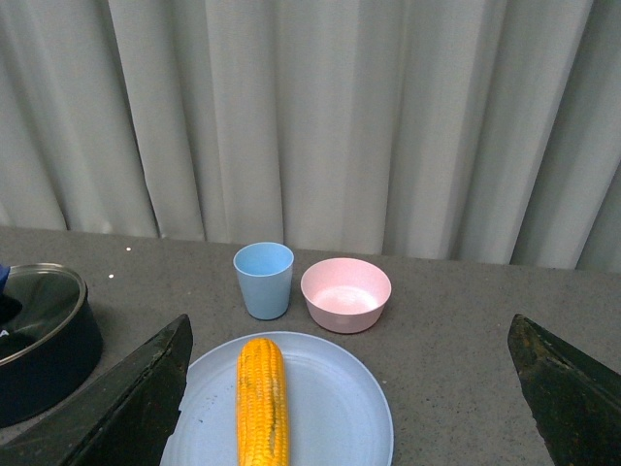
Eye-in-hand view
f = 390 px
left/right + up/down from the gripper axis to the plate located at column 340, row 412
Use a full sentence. The in-plane displacement from the gripper axis to the plate located at column 340, row 412 amounts to 2.1 cm right and 28.0 cm down.
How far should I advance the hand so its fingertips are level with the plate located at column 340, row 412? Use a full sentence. For the fingertips to be even with the plate, the arm must advance 17.4 cm.
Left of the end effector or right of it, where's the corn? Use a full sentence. The side of the gripper that the corn is on is the left.
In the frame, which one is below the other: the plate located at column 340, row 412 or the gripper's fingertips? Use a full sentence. The plate located at column 340, row 412 appears below the gripper's fingertips in the frame.
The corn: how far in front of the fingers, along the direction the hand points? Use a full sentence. The approach-axis offset between the TCP and the corn is 17.2 cm.
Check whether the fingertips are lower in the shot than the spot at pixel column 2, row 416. No.
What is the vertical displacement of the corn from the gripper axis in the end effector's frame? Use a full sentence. In the wrist view, the vertical jog that puts the tool tip in line with the corn is 23.3 cm down.
